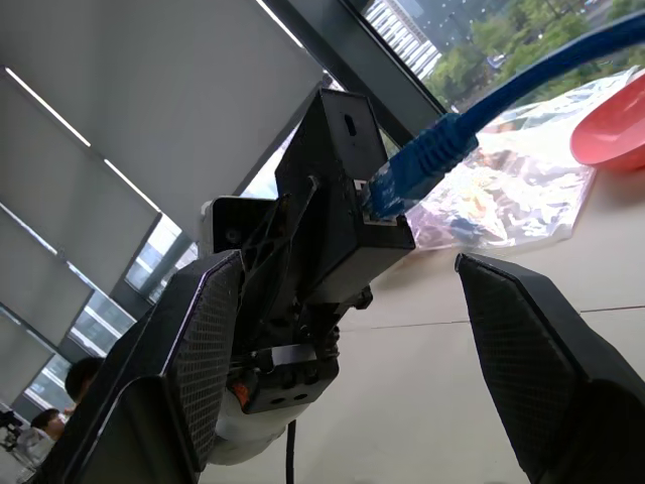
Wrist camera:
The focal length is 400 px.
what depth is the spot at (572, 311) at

6.9 centimetres

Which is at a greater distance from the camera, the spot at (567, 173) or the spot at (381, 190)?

The spot at (567, 173)

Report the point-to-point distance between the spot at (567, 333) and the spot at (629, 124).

45.3 centimetres

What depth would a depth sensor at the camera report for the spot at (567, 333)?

6.5 centimetres

